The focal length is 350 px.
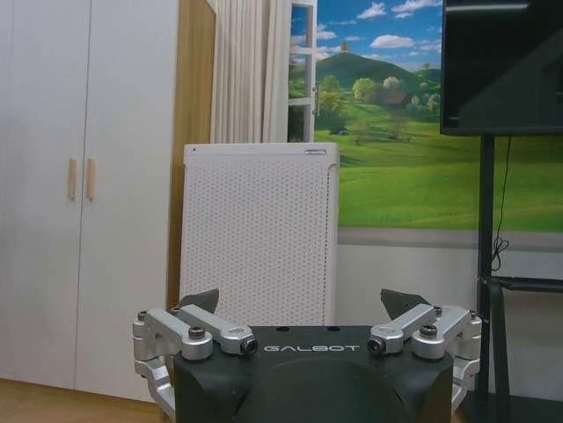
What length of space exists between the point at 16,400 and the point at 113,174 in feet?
3.268

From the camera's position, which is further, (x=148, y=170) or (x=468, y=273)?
(x=468, y=273)

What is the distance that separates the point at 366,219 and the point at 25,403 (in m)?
1.606

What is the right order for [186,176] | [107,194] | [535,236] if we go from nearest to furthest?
[186,176] → [107,194] → [535,236]

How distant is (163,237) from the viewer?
1290mm

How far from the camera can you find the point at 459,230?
1.525 m

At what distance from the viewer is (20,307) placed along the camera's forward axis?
142.3cm

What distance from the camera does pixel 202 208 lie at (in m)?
1.221

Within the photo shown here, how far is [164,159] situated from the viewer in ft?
4.247

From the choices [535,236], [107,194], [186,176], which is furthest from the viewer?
[535,236]

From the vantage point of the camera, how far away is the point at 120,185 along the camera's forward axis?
4.365ft

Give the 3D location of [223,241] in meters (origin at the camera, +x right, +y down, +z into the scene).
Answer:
(-0.204, 0.083, 1.204)

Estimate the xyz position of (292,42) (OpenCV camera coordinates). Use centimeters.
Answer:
(5.3, -86.1, 169.5)

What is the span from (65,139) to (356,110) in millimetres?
1259

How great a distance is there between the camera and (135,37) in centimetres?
132.9

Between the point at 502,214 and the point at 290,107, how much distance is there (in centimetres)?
107.4

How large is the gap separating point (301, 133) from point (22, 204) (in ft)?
4.084

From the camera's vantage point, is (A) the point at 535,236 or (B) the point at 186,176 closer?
(B) the point at 186,176

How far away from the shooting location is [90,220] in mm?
1357

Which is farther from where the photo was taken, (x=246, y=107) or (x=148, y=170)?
(x=246, y=107)

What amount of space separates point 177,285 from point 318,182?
672 millimetres

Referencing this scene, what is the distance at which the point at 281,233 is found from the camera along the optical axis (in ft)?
3.812

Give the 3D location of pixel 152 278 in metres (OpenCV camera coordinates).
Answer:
(-0.483, 0.228, 1.296)
